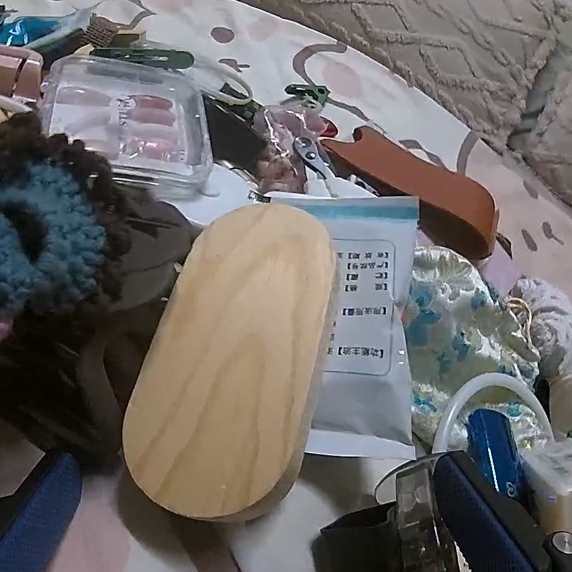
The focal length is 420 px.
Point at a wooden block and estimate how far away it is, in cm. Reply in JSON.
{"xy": [216, 425], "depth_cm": 9.3}
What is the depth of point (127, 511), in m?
0.098
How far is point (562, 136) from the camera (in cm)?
54.2
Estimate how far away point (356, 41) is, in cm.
56.0
